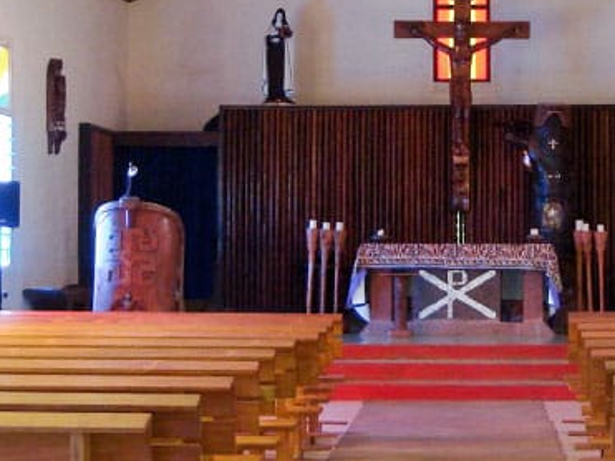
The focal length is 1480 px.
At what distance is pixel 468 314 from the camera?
44.9 feet

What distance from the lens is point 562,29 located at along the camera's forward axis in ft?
57.5

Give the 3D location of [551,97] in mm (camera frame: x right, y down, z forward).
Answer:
(2909, -1593, 17501)

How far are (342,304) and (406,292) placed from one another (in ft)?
10.4

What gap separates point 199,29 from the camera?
1797cm

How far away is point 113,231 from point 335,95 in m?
6.95

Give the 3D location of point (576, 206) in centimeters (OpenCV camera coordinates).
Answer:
(306, -27, 1675)

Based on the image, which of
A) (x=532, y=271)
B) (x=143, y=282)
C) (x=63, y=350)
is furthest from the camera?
(x=532, y=271)

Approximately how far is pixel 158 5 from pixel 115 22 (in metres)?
0.83

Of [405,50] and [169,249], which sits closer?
[169,249]

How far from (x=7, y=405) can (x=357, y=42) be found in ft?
44.0

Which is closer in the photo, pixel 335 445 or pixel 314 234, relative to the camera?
pixel 335 445

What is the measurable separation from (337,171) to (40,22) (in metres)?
3.98

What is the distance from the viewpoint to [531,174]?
652 inches

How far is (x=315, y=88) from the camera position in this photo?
58.3ft

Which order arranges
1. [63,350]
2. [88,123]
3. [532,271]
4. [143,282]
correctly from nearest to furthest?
[63,350] → [143,282] → [532,271] → [88,123]

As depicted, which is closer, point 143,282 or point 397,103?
point 143,282

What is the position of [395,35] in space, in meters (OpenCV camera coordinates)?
(0.94, -2.09, 15.84)

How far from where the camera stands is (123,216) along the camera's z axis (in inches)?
441

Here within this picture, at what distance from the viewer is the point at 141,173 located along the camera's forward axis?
1769cm

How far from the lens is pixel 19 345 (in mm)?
6886

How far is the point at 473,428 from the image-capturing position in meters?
9.13

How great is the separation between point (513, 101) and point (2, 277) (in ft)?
22.9
